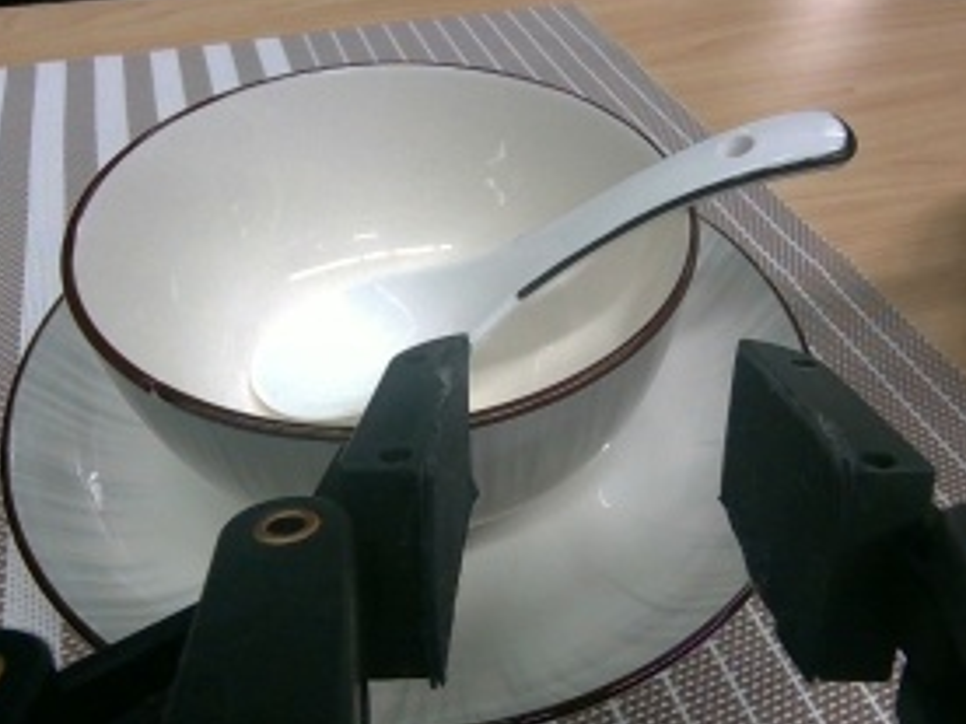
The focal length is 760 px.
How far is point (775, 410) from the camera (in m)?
0.08
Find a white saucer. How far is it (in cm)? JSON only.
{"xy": [600, 578], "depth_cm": 17.0}
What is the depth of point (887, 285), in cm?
25.2
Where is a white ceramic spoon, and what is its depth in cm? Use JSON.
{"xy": [323, 351], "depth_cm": 18.1}
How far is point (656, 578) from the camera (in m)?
0.16
